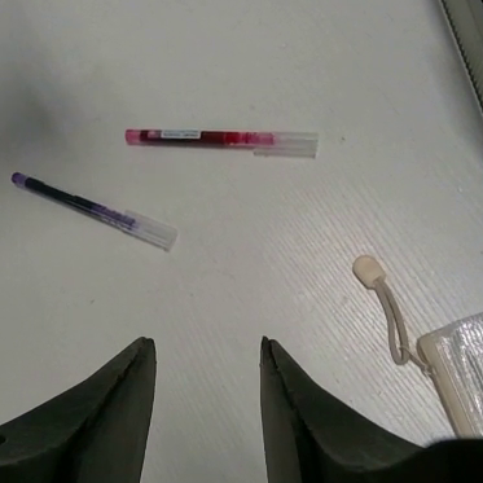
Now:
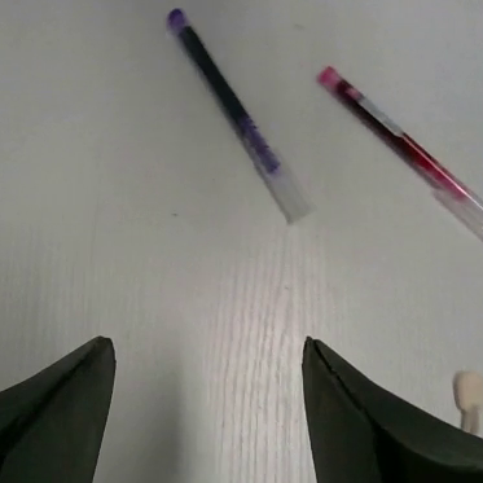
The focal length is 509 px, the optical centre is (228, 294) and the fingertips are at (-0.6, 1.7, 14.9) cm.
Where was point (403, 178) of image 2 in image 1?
[225, 159]
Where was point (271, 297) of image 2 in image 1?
[186, 305]
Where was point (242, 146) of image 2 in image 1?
[105, 224]
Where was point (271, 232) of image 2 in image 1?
[160, 265]
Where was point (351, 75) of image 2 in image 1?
[146, 123]
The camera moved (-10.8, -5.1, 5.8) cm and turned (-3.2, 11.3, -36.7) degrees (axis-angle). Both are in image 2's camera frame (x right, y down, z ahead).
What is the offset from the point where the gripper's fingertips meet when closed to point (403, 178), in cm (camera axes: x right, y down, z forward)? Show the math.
In image 1: (225, 159)
Lens distortion: small
Without the rotation = (225, 159) rotated by (3.2, -11.3, 36.7) degrees = (222, 124)
Parallax in x = 222 - 403 = -181 px
Pixels from centre = 222 - 228 = -6 px
Depth = (focal length · move right - pixels from centre · move ahead) / parallax = (509 · (-10.8) - (-6) · 5.8) / (-181) = (-5497.2 - (-34.8)) / (-181) = -5462.4 / (-181) = 30.2 cm
Right of the camera ≈ 10.5 cm
Down from the camera ≈ -7.0 cm
Offset = (right, down, depth) - fingertips = (10.5, -7.0, 30.2) - (-0.6, 1.7, 14.9) = (11.1, -8.7, 15.3) cm
Is that point where the fingertips would close? no
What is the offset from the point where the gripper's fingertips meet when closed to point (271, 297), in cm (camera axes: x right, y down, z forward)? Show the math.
In image 1: (186, 305)
Lens distortion: small
Without the rotation = (186, 305) rotated by (3.2, -11.3, 36.7) degrees = (100, 218)
Parallax in x = 100 - 271 = -171 px
Pixels from centre = 100 - 228 = -128 px
Depth = (focal length · move right - pixels from centre · move ahead) / parallax = (509 · (-10.8) - (-128) · 5.8) / (-171) = (-5497.2 - (-742.4)) / (-171) = -4754.8 / (-171) = 27.8 cm
Right of the camera = (x - centre x) · depth / focal length = (271 - 228) · 27.8 / 509 = 2.3 cm
Down from the camera = (y - centre y) · depth / focal length = (297 - 294) · 27.8 / 509 = 0.2 cm
Offset = (right, down, depth) - fingertips = (2.3, 0.2, 27.8) - (-0.6, 1.7, 14.9) = (2.9, -1.5, 12.9) cm
Is that point where the fingertips would close? no
